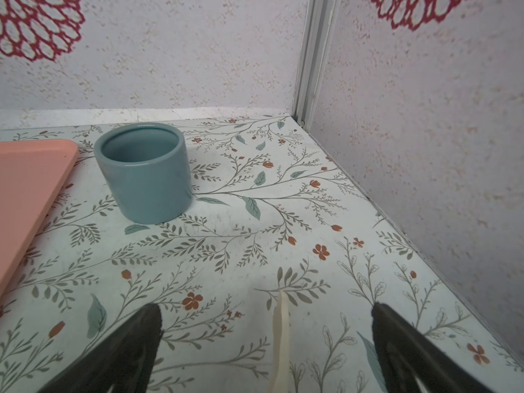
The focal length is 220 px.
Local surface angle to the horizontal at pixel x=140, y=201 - 86 degrees
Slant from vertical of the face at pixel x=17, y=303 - 90 degrees
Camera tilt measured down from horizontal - 42 degrees
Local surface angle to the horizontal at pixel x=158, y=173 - 89 degrees
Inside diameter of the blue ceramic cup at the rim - 7 cm
